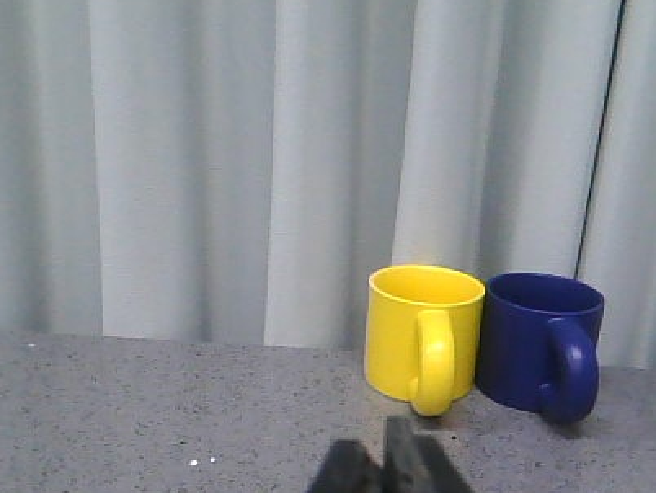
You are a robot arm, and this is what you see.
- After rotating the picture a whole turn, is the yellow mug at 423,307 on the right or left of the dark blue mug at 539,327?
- left
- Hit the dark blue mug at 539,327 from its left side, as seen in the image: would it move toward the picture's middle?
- no
